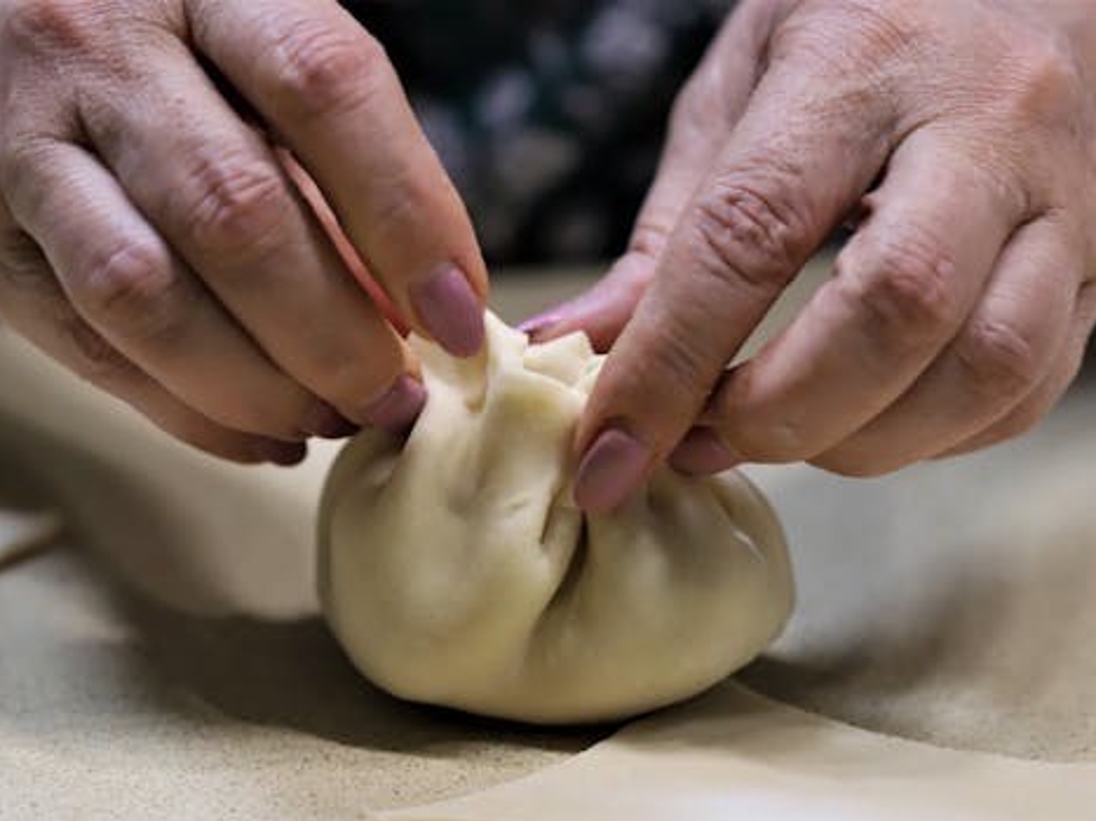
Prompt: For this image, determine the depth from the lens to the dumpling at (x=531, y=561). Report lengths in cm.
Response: 45.5 centimeters.

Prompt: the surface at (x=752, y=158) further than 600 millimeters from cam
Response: No.

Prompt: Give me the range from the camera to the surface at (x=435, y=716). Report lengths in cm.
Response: 47.9 centimeters.

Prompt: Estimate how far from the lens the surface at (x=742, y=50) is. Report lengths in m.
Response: 0.503 meters.

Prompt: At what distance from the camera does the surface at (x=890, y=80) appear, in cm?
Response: 44.9 centimeters.

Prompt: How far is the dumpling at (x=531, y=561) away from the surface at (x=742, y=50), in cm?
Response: 10.4 centimeters.

